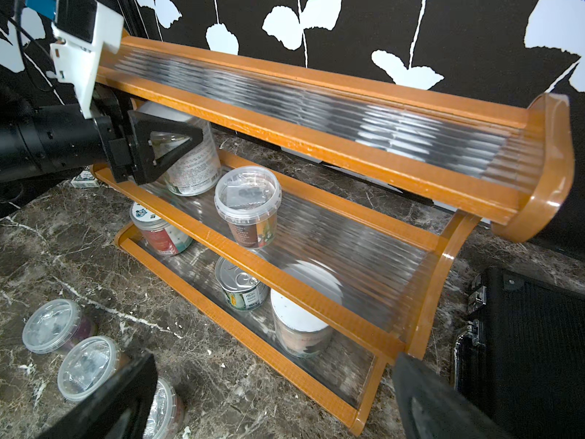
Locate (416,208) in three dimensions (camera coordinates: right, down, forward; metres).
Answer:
(0.251, -0.020, 0.530)

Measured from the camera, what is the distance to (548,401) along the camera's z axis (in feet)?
0.92

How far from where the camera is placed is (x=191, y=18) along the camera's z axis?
0.58 meters

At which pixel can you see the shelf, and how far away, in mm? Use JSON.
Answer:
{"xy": [302, 299], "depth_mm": 242}

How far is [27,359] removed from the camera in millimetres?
341

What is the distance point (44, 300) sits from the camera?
400 mm

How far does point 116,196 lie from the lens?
22.01 inches

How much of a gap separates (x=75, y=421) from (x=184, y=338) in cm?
35.3

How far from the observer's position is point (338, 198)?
32.2cm

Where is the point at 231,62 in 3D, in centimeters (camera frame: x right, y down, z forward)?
(-6.7, -16.0, 26.6)

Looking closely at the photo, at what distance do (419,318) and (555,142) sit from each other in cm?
14.1

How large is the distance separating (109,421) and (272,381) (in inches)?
12.35

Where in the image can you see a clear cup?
(246, 213)

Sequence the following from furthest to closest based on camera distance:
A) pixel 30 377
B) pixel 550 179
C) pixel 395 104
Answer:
pixel 30 377 → pixel 395 104 → pixel 550 179

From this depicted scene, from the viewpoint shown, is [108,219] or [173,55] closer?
[173,55]

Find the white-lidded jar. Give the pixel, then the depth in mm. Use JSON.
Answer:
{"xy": [202, 164], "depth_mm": 311}

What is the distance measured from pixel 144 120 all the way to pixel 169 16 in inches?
22.66

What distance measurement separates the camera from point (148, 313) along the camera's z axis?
1.277 feet

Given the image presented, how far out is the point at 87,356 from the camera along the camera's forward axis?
0.969 ft

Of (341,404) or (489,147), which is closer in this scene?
(489,147)
